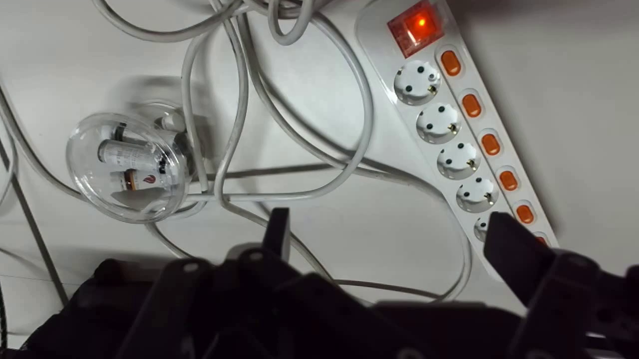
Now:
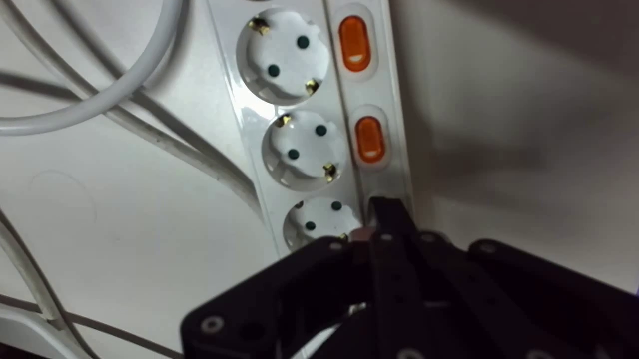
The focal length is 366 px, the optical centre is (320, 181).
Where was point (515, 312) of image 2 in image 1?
on the gripper
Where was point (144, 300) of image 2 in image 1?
[376, 262]
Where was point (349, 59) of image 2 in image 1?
[471, 113]
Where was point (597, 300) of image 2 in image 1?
on the gripper
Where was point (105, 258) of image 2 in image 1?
[351, 244]
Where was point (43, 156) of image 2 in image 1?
[312, 201]
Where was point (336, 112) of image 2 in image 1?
[471, 138]
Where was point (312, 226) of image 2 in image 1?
[470, 194]
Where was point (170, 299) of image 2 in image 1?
[391, 257]
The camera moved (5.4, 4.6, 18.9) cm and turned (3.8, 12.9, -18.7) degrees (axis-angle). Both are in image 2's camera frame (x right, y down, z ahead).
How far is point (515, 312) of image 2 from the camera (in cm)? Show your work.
Match in image 1: it moves with the camera, so can't triangulate
Depth by eye: about 8.4 cm
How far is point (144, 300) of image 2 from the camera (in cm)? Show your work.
Match in image 1: (376, 262)
Lens distortion: small
Without the rotation = (376, 262) rotated by (-3.8, -12.9, 18.7) degrees = (261, 288)
Disparity in x = 261 - 144 = 117 px
Pixels from centre = 261 - 320 = -59 px
Depth = (focal length * move right - pixels from centre * move ahead) / disparity = (366 * 5.4 - (-59) * 18.9) / 117 = (1976.4 - (-1115.1)) / 117 = 3091.5 / 117 = 26.4 cm
